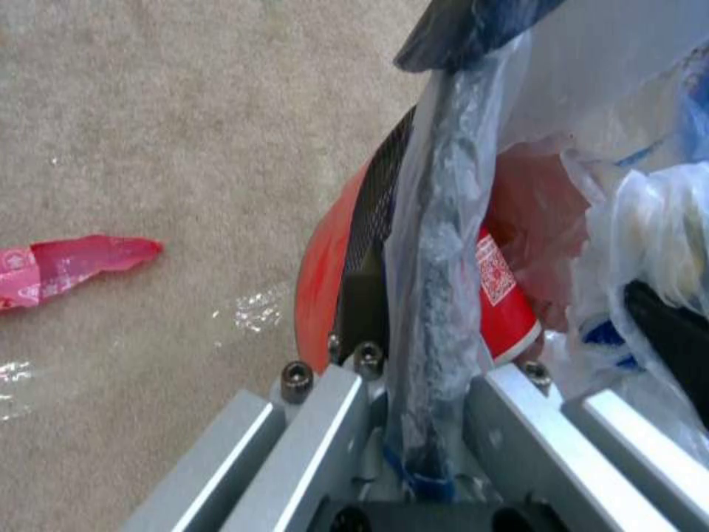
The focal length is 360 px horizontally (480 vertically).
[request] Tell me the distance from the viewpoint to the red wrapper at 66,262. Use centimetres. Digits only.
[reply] 35.8
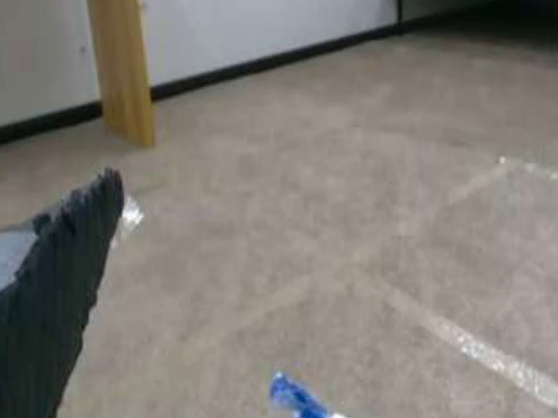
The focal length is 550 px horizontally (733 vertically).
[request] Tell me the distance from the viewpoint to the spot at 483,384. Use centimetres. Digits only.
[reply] 72.5
